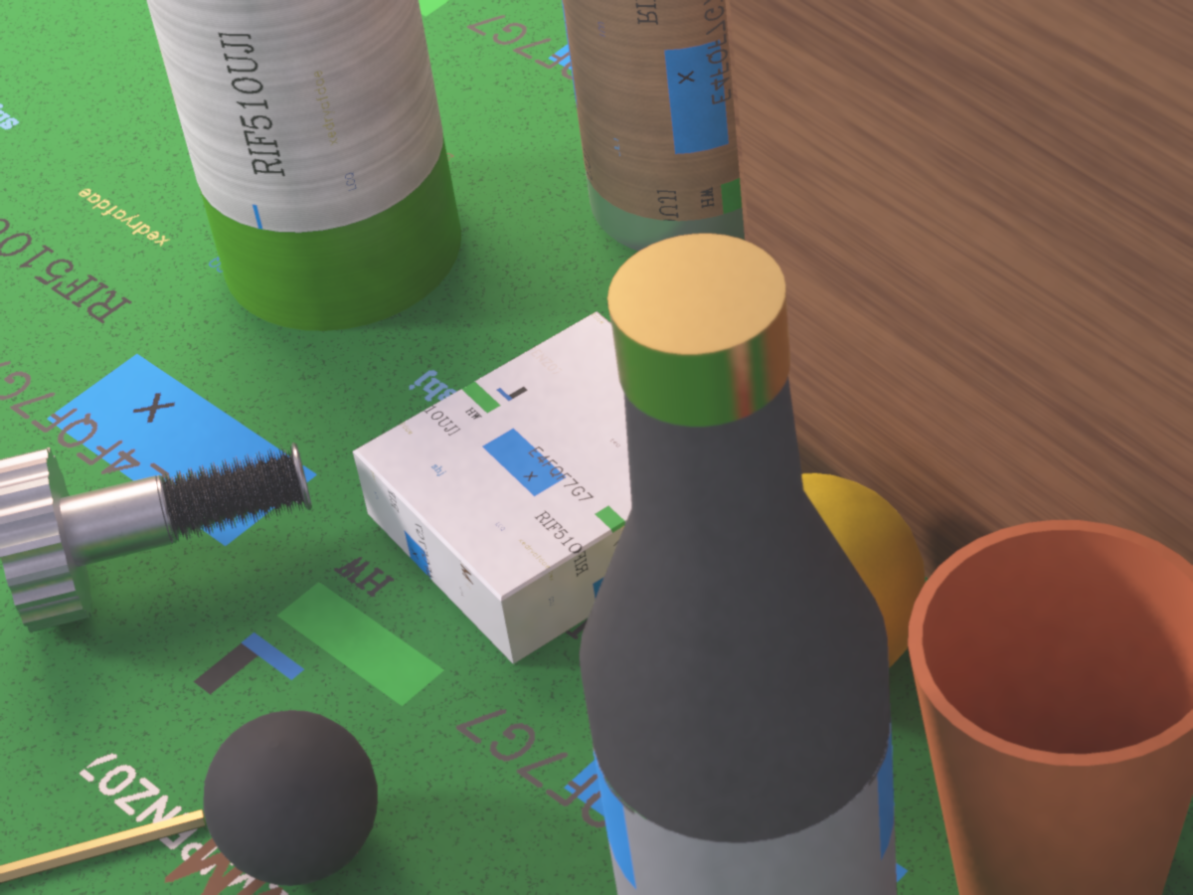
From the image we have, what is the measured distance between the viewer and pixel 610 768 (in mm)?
499

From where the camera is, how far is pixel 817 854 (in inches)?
19.72

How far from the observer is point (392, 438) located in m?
0.706

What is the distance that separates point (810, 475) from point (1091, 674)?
91 millimetres

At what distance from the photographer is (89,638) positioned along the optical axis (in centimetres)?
70.2

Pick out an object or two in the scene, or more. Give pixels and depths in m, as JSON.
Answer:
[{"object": "bolt", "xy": [119, 522], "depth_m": 0.690}, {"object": "bottle", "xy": [730, 610], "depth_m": 0.461}]

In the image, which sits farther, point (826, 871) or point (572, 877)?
point (572, 877)

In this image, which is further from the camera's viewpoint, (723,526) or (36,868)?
(36,868)

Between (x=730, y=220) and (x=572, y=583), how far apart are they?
6.09 inches

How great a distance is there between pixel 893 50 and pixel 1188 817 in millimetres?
203

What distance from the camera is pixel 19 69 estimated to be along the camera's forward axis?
892 mm

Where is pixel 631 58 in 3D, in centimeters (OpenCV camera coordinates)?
(1.0, -11.2, 73.5)

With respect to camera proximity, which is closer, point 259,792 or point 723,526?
point 723,526

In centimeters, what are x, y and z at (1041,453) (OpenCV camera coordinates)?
(10.6, 0.2, 60.8)

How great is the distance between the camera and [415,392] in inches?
29.82

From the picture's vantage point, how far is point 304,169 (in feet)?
2.412

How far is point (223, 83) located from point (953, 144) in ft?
0.781

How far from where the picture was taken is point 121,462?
749 mm
